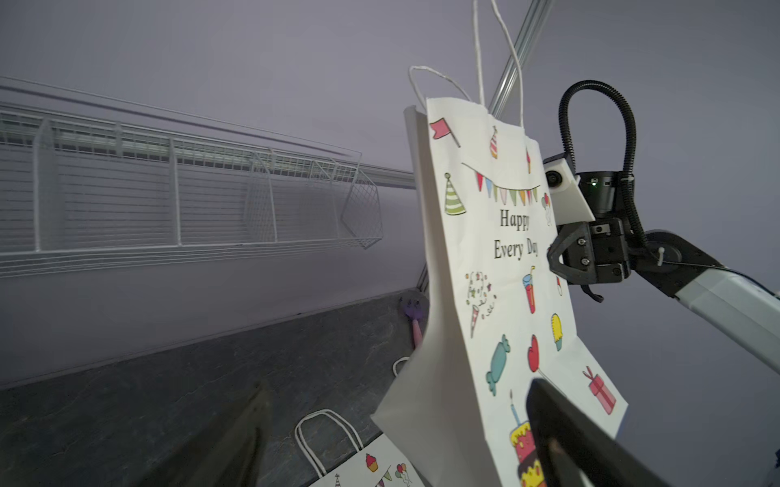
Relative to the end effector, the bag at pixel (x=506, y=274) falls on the right.
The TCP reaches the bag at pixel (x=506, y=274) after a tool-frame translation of 0.083 m to the right, 0.023 m down and 0.106 m forward.
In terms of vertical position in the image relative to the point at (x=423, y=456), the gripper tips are further up.
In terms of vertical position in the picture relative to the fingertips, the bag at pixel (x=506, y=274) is further up.
